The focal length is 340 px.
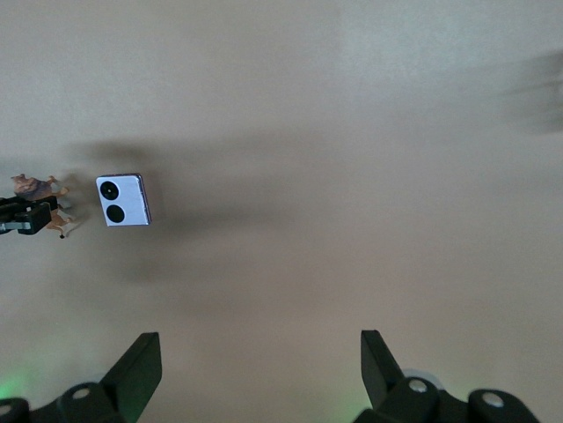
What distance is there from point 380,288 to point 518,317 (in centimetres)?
23.1

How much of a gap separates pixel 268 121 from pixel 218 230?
0.198m

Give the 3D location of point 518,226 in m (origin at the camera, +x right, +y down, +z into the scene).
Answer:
(0.353, 0.021, 0.507)

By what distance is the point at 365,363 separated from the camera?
5.62 inches

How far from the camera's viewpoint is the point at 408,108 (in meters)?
0.470

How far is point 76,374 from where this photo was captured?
2.366 ft

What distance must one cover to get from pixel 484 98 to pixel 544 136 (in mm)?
100

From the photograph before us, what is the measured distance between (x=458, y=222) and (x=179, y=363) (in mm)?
579

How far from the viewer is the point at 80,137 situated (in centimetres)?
53.9

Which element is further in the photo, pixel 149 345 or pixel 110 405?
pixel 149 345

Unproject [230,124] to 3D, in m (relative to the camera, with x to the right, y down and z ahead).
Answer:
(-0.080, -0.131, 0.507)

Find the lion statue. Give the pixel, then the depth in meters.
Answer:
[38,186], 0.533 meters

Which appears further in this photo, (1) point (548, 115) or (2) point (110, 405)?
(1) point (548, 115)

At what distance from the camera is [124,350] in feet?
2.235

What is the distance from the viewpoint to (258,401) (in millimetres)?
687

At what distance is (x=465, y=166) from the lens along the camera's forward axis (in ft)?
1.597

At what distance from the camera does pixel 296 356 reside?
2.091ft

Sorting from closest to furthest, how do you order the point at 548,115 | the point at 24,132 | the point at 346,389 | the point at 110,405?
the point at 110,405 → the point at 548,115 → the point at 24,132 → the point at 346,389
